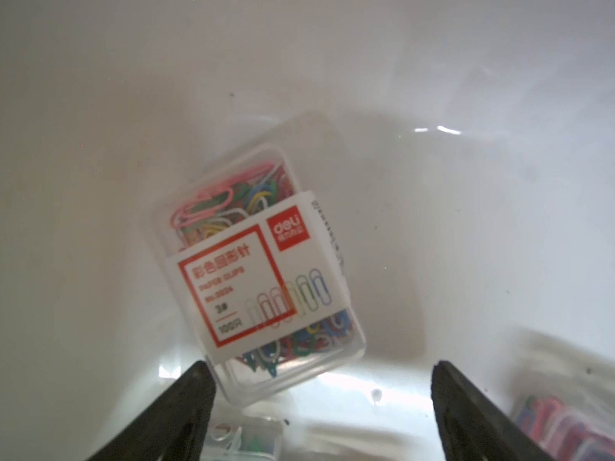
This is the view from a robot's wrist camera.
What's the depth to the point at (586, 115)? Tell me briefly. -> Roughly 7.7 centimetres from the viewpoint.
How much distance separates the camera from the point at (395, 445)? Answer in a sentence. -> The camera is 10.9 centimetres from the point at (395, 445).
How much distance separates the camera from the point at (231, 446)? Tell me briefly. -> About 10.3 centimetres.
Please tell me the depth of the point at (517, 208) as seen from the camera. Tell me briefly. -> About 8.8 centimetres.
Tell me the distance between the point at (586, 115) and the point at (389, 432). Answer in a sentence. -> I get 13.2 centimetres.
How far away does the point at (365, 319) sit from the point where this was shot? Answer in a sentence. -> It's 10.4 centimetres away.
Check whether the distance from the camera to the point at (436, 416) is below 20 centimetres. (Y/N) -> Y
